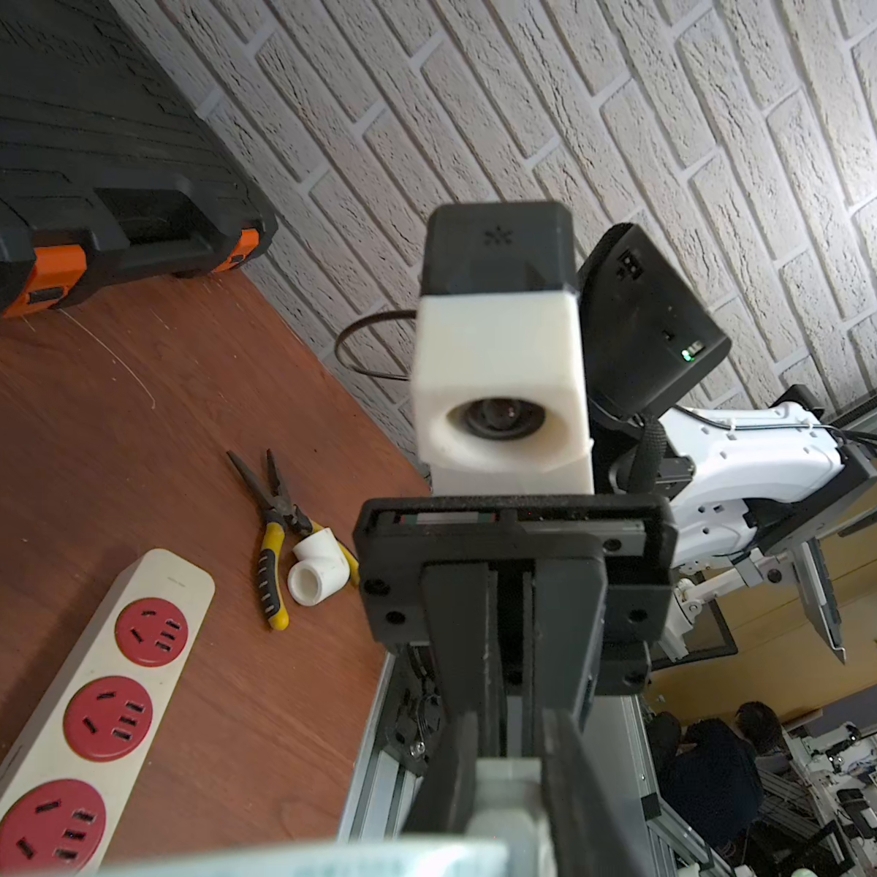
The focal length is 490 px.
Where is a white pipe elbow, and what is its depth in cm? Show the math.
Pixel: (319, 573)
Opposite edges: (303, 538), (332, 595)
Apparent size = sqrt((332 - 303)**2 + (595 - 538)**2) = 64 px
Real size ~ 4.8 cm
Distance = focal length * real size / apparent size = 490 * 4.8 / 64 = 36.8 cm
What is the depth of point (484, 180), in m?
0.595
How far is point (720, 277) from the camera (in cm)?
63.2
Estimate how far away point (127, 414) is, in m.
0.344
